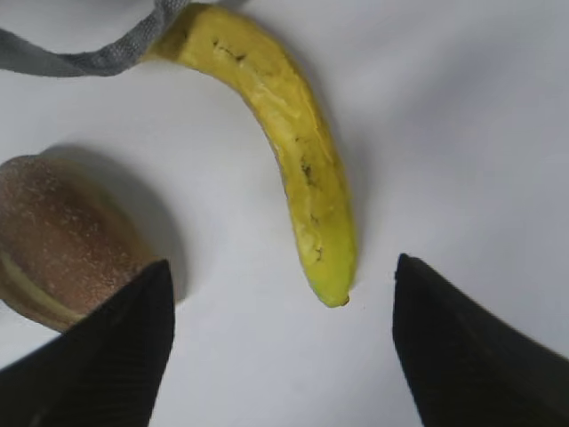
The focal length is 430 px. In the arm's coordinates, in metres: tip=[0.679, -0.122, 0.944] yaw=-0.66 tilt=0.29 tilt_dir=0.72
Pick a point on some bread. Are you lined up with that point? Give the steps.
Bread: pixel (62, 240)
Spot straight below the gripper: (263, 203)
Gap right in the image ≈ -0.097 m
Gap up in the image ≈ -0.008 m
Image right, in the arm's axes = (cos(yaw), sin(yaw)) = (cos(-0.66), sin(-0.66)) = (0.790, -0.613)
Image up, in the arm's axes = (-sin(yaw), cos(yaw)) = (0.613, 0.790)
Move = gap right * image right + gap up * image up = -0.097 * (0.790, -0.613) + (-0.008) * (0.613, 0.790) = (-0.082, 0.053) m
Goal = tip + move = (0.679, -0.122) + (-0.082, 0.053) = (0.597, -0.069) m
Distance to move = sqrt((-0.082)^2 + 0.053^2) = 0.098 m
Lined up (within 0.02 m)? 0.098 >= 0.02, so no
